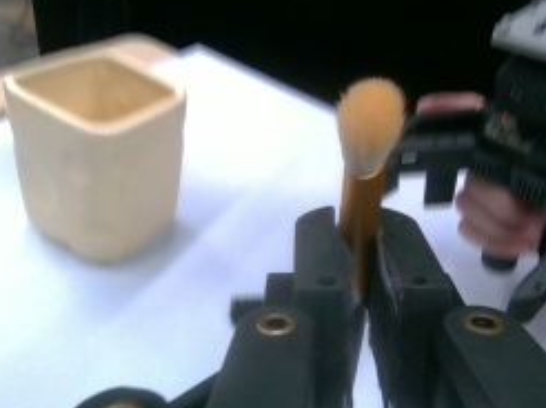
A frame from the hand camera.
> For the cup to be deleted by the crop, which half of the frame should be trimmed off, left or right?
left
> To bring the cup to the middle of the view, should the viewport pan right or left?
left
